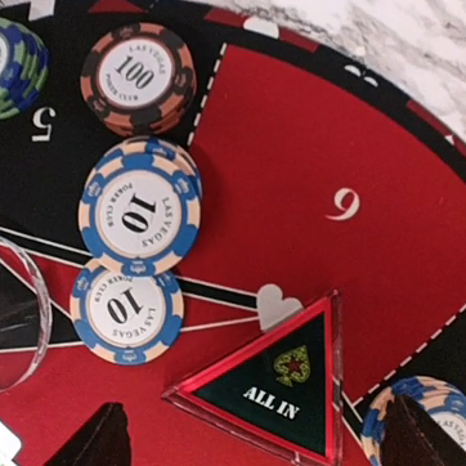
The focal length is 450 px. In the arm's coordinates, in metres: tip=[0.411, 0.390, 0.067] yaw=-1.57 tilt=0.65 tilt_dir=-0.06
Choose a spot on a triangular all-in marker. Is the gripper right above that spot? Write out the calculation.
Triangular all-in marker: at (270, 393)
Spot straight below the gripper: (249, 382)
Error right in the image ≈ 0.007 m
Error up in the image ≈ -0.004 m
Image right, in the arm's axes = (cos(yaw), sin(yaw)) = (cos(-1.57), sin(-1.57)) = (0.001, -1.000)
Image up, in the arm's axes = (-sin(yaw), cos(yaw)) = (1.000, 0.001)
Move = error right * image right + error up * image up = 0.007 * (0.001, -1.000) + (-0.004) * (1.000, 0.001) = (-0.004, -0.007) m
Goal = tip + move = (0.411, 0.390) + (-0.004, -0.007) = (0.407, 0.383) m
Length of the move = sqrt((-0.004)^2 + (-0.007)^2) = 0.008 m
Lined up (within 0.02 m)? 0.008 < 0.02, so yes
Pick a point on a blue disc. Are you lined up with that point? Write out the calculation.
Blue disc: at (128, 319)
Spot straight below the gripper: (249, 382)
Error right in the image ≈ -0.041 m
Error up in the image ≈ 0.021 m
Image right, in the arm's axes = (cos(yaw), sin(yaw)) = (cos(-1.57), sin(-1.57)) = (0.001, -1.000)
Image up, in the arm's axes = (-sin(yaw), cos(yaw)) = (1.000, 0.001)
Move = error right * image right + error up * image up = -0.041 * (0.001, -1.000) + 0.021 * (1.000, 0.001) = (0.021, 0.041) m
Goal = tip + move = (0.411, 0.390) + (0.021, 0.041) = (0.432, 0.431) m
Length of the move = sqrt(0.021^2 + 0.041^2) = 0.046 m
Lined up (within 0.02 m)? 0.046 >= 0.02, so no
